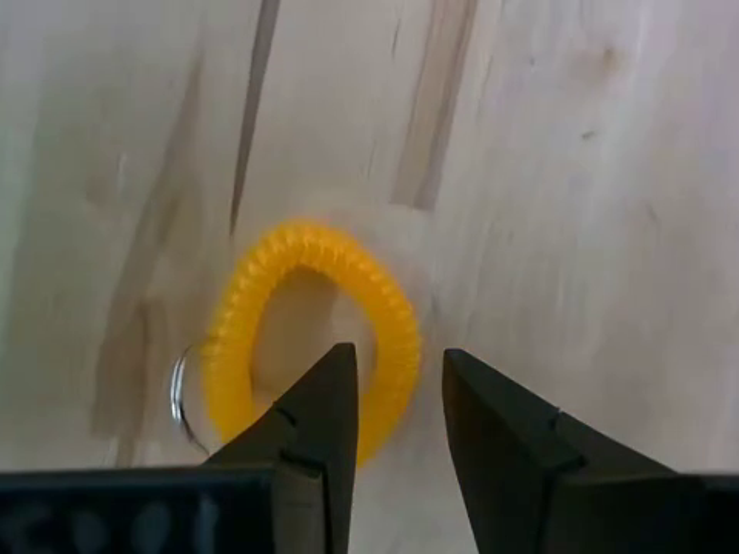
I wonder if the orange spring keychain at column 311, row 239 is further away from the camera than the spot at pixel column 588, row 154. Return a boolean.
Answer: False
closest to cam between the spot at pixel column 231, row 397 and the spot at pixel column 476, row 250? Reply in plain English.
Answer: Measured from the camera, the closer of the spot at pixel column 231, row 397 and the spot at pixel column 476, row 250 is the spot at pixel column 231, row 397.
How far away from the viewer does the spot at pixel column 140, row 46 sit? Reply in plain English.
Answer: The depth at the spot at pixel column 140, row 46 is 11.4 cm.
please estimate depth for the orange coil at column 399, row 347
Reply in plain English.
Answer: Seen from the camera, the orange coil at column 399, row 347 lies at a depth of 11.5 cm.
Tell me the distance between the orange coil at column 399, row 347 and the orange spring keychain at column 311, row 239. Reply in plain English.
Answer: A straight line from the orange coil at column 399, row 347 to the orange spring keychain at column 311, row 239 would be 3.2 cm long.
